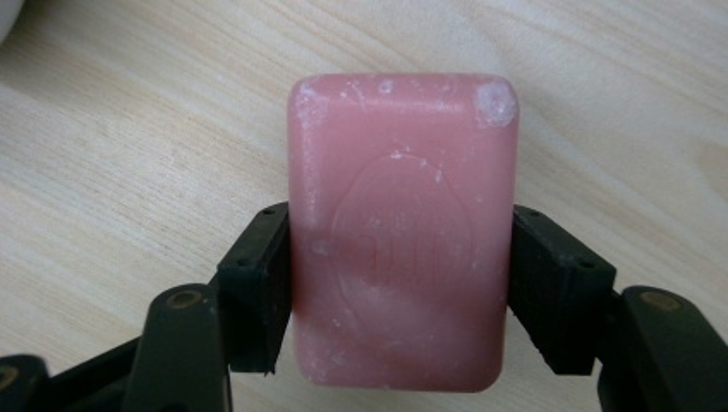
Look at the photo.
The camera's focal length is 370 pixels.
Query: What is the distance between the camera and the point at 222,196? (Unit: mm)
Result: 129 mm
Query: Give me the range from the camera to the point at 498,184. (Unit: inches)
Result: 3.1 in
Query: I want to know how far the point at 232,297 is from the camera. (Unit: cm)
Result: 7.1 cm
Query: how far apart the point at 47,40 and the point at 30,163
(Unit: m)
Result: 0.043 m
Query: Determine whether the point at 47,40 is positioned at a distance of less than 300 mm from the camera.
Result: yep
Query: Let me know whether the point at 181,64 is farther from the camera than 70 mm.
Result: yep
